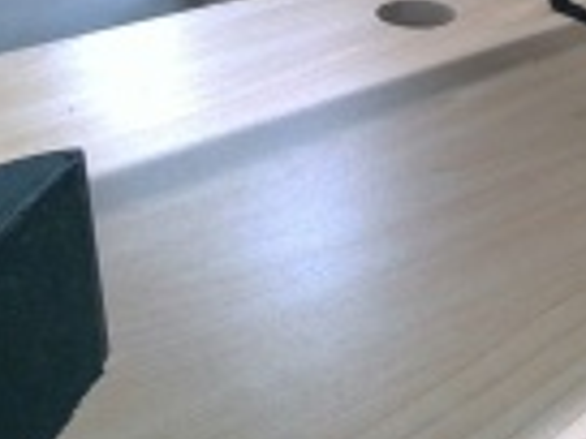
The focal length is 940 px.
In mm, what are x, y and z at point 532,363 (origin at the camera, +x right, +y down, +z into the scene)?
(98, 59, 380)

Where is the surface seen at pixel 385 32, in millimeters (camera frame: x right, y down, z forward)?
(71, -143, 702)

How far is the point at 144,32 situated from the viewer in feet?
2.32

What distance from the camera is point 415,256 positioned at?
1.476ft

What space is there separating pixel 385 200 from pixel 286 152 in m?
0.07

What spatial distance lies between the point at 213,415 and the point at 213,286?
3.22 inches

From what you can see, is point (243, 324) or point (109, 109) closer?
point (243, 324)

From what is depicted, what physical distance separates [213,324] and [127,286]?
49mm

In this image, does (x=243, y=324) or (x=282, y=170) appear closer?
(x=243, y=324)

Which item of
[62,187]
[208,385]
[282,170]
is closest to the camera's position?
[62,187]

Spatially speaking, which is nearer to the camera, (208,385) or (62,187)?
(62,187)

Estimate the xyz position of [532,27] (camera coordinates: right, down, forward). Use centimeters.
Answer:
(18.6, -14.9, 70.2)

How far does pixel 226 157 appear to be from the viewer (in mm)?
539

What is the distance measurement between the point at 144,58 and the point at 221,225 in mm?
228

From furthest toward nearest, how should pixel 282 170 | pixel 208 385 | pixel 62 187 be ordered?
1. pixel 282 170
2. pixel 208 385
3. pixel 62 187

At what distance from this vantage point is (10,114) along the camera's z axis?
0.59m

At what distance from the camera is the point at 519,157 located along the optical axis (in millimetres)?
528

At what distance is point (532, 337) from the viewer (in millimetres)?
394

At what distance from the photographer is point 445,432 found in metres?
0.35

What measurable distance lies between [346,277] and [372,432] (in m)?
0.10

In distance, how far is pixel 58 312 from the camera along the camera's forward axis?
92 millimetres

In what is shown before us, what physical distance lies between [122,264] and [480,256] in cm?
16.6

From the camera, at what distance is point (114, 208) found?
19.51 inches
